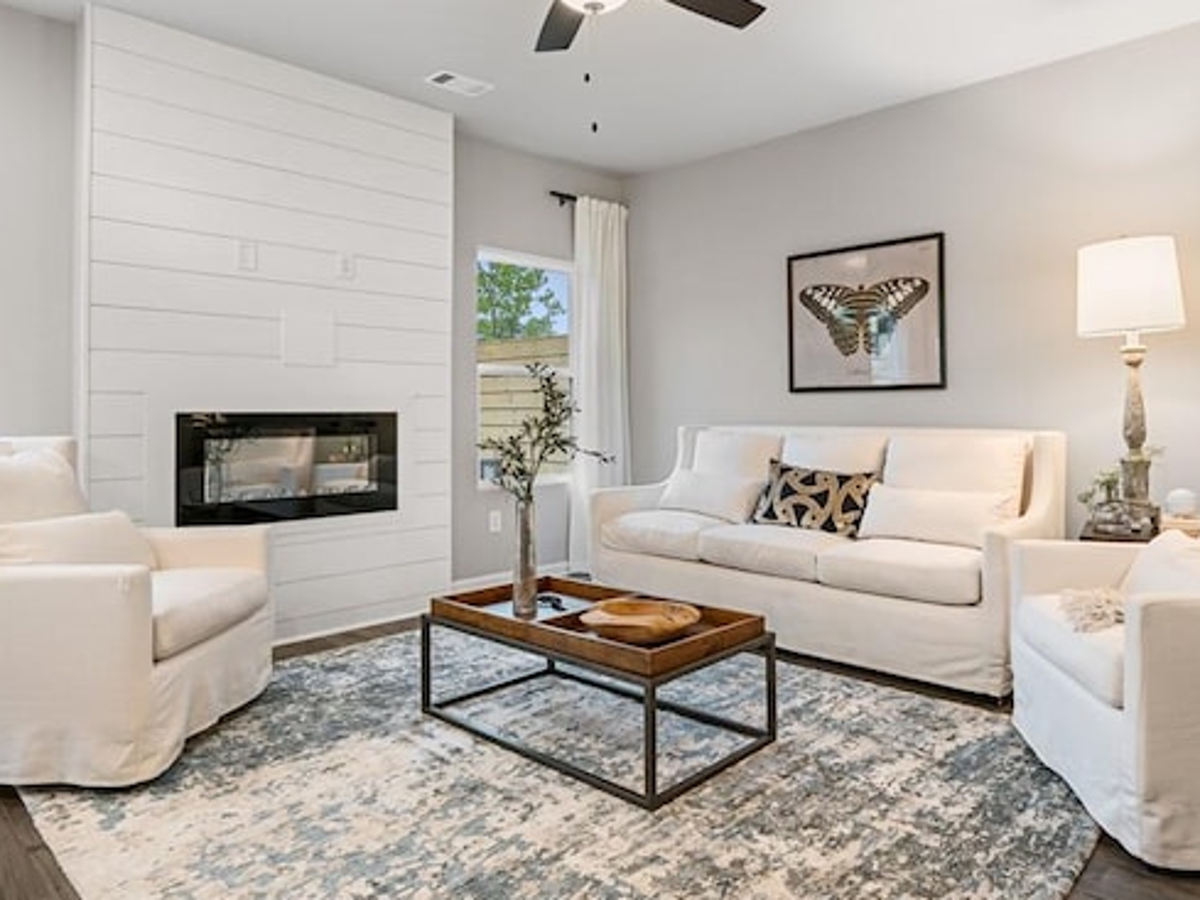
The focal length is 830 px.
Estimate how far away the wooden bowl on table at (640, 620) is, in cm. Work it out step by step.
Edges: (582, 612), (697, 625)
Actual size: about 34.5 cm
Size in pixels = sqrt((697 - 582)^2 + (625 - 612)^2) = 116 px
Depth = focal length * actual size / size in pixels = 830 * 34.5 / 116 = 246.9 cm
